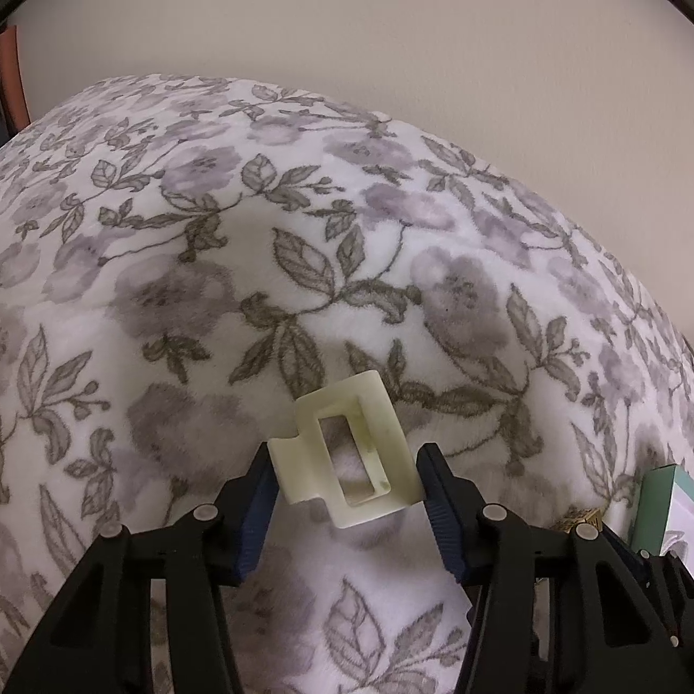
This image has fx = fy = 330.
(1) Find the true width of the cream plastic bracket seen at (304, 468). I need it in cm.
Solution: 4.2 cm
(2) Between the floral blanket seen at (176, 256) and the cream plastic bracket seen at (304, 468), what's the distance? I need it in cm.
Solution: 13.8 cm
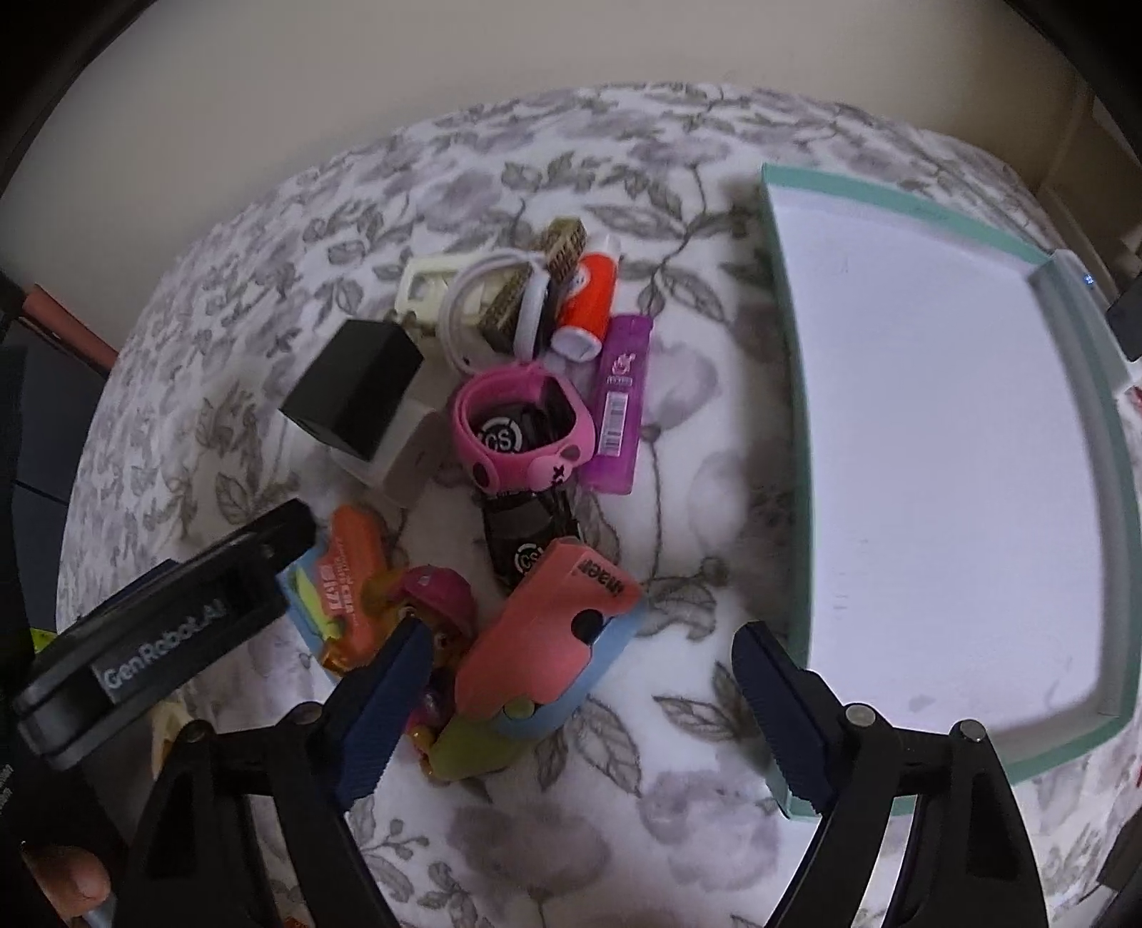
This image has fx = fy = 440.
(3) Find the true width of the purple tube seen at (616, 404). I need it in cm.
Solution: 1.9 cm
